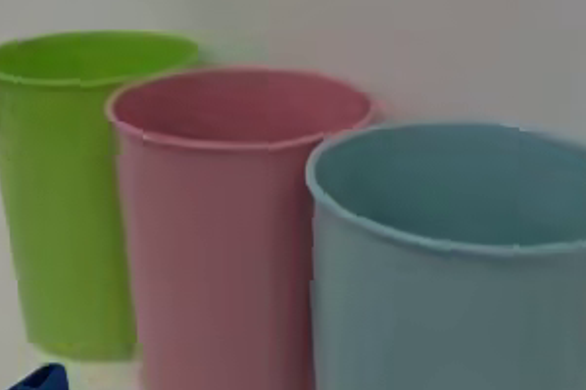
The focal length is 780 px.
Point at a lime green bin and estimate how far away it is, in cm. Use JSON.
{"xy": [53, 144], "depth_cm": 51.8}
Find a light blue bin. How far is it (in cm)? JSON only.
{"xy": [469, 326], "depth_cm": 31.8}
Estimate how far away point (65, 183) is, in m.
0.529
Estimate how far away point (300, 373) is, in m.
0.466
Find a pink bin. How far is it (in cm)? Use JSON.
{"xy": [214, 196], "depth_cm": 41.2}
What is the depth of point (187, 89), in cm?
51.8
